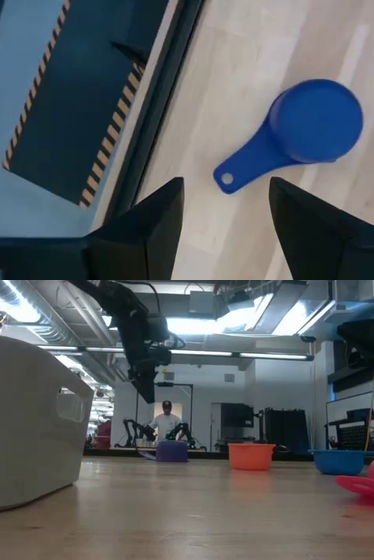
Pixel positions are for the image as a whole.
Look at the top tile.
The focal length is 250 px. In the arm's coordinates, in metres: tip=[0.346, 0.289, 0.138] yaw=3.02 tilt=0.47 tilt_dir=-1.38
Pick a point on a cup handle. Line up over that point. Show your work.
Cup handle: pixel (243, 165)
Going straight down, the gripper lands at: (234, 175)
Offset right in the image ≈ 0.009 m
Offset up in the image ≈ 0.010 m
Image right, in the arm's axes = (cos(yaw), sin(yaw)) = (cos(3.02), sin(3.02)) = (-0.993, 0.121)
Image up, in the arm's axes = (-sin(yaw), cos(yaw)) = (-0.121, -0.993)
Move = offset right × image right + offset up × image up = 0.009 × (-0.993, 0.121) + 0.010 × (-0.121, -0.993) = (-0.010, -0.009) m
Goal = tip + move = (0.346, 0.289) + (-0.010, -0.009) = (0.336, 0.280) m
Distance to move = √((-0.010)² + (-0.009)²) = 0.013 m
Lined up before the move (within 0.02 m)? 0.013 < 0.02, so yes
